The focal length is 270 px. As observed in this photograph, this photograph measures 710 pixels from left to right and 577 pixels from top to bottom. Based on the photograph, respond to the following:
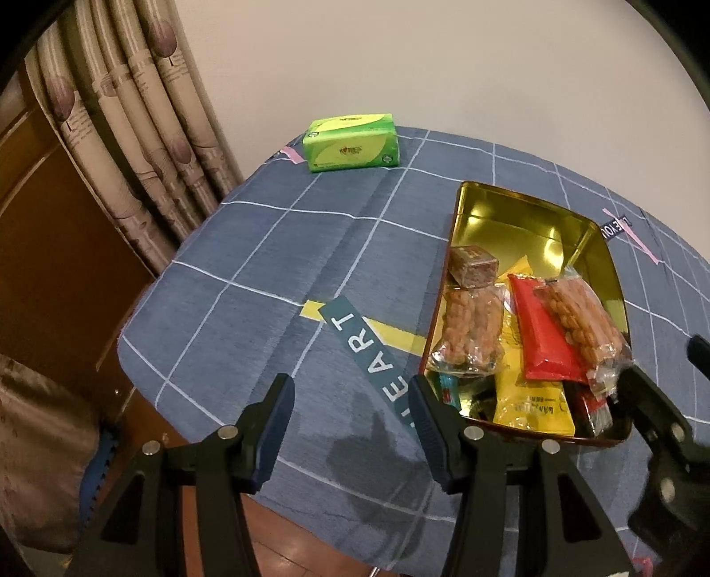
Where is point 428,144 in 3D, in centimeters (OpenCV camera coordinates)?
(13.5, -27.9, 39.4)

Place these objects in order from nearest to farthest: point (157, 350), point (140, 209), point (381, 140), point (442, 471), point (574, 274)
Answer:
point (442, 471)
point (574, 274)
point (157, 350)
point (381, 140)
point (140, 209)

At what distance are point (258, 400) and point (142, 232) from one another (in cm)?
65.0

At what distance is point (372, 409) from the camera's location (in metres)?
0.189

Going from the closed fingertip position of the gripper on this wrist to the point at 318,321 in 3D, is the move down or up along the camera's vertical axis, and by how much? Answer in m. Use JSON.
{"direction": "up", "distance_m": 0.023}

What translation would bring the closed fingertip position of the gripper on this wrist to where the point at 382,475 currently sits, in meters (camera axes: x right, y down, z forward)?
(0.022, 0.081, 0.031)

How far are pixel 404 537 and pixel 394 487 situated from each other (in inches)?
1.59

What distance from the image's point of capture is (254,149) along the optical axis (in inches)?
25.87

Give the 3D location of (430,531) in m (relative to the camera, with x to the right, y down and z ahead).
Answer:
(0.055, 0.153, 0.133)

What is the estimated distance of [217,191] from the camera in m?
0.738

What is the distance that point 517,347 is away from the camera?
0.535ft

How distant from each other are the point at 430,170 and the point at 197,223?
2.257 feet

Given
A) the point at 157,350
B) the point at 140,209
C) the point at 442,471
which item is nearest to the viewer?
the point at 442,471

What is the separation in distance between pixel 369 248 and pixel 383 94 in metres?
0.380

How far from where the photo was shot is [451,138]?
0.404m

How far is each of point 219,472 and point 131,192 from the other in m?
0.758

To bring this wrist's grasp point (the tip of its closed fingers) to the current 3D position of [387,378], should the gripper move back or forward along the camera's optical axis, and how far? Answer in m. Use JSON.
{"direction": "forward", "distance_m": 0.070}

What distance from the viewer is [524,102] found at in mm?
296

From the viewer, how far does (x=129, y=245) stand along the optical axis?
1.784 feet

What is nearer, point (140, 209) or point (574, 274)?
point (574, 274)

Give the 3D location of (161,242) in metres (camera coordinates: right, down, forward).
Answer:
(-0.531, -0.182, 0.620)

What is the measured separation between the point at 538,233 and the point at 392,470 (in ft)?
0.954

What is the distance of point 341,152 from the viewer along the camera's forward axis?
13.51 inches

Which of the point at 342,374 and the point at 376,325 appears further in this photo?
the point at 376,325

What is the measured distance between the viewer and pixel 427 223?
283mm

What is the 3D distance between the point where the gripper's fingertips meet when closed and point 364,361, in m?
0.079

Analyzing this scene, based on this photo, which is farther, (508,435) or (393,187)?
(393,187)
